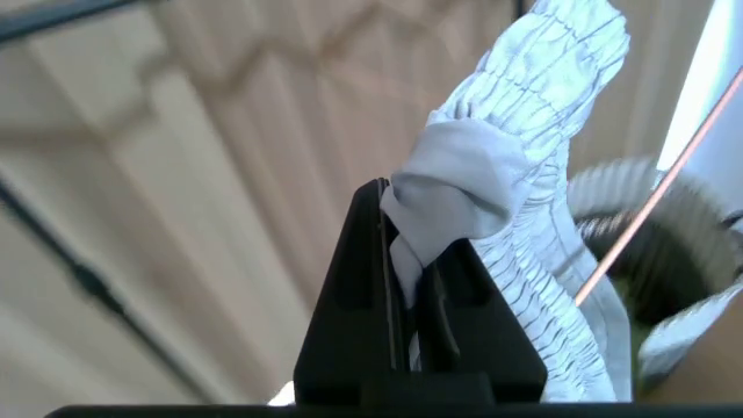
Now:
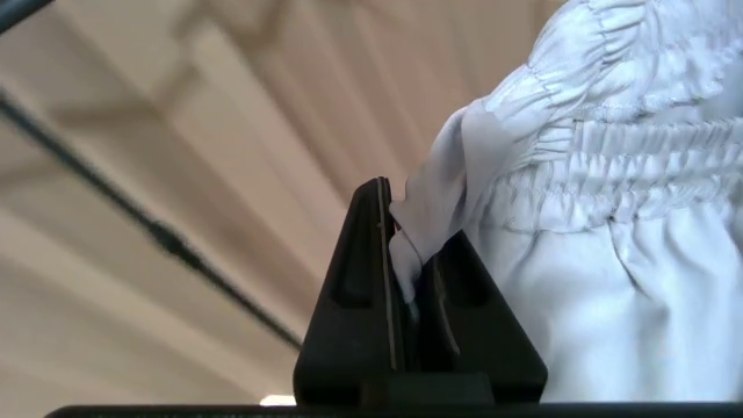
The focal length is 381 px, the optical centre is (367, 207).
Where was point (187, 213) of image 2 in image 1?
[114, 250]
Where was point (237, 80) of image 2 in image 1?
[195, 128]
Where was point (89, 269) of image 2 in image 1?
out of view
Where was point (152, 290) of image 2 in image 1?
[53, 332]
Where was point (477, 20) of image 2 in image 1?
[428, 106]
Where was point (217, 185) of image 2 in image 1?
[153, 224]
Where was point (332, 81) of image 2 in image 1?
[289, 140]
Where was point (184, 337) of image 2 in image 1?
[80, 386]
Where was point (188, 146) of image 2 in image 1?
[128, 182]
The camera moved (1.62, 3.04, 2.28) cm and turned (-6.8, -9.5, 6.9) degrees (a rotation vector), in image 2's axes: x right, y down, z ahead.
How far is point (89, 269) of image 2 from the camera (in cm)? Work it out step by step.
In image 1: out of view, so can't triangulate
Depth ≈ 68.7 cm
